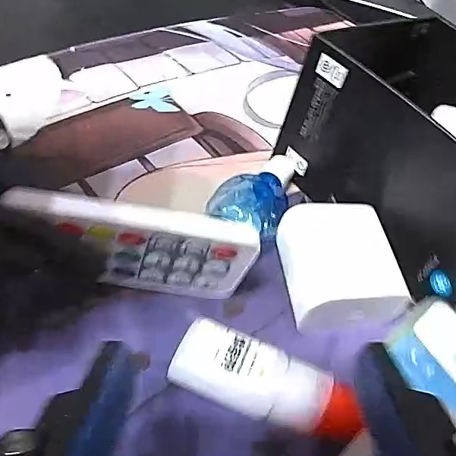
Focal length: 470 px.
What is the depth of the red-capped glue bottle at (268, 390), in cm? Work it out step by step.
True span ≈ 2.3 cm
Edge pixels: (255, 419), (285, 354)
Span in the image = √((285 - 255)² + (419 - 354)²) = 72 px
Depth = focal length × true span / span in the image = 470 × 2.3 / 72 = 15.0 cm
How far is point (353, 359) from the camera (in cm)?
17.0
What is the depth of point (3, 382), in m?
0.135
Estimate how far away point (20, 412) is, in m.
0.130
